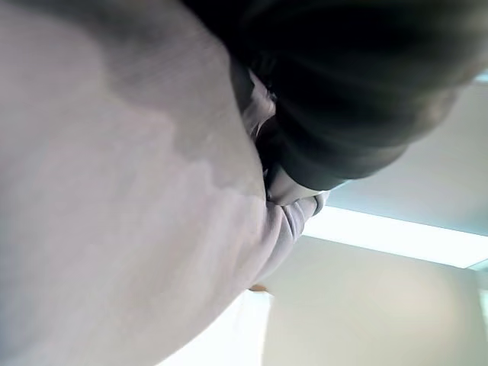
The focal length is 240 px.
[INFO] the surface at (x=109, y=254) depth from viewpoint: 7.5 cm
[INFO] the surface at (x=94, y=133) z-depth: 7.6 cm
[INFO] far object the surface at (x=60, y=334) vs the surface at (x=254, y=75): The surface at (x=254, y=75)
[INFO] the surface at (x=183, y=43) distance from lens: 7.1 cm
[INFO] the surface at (x=185, y=156) depth: 7.9 cm
[INFO] direct distance the surface at (x=94, y=133)–the surface at (x=109, y=254): 3.8 cm
[INFO] measured depth of the surface at (x=100, y=124): 7.6 cm
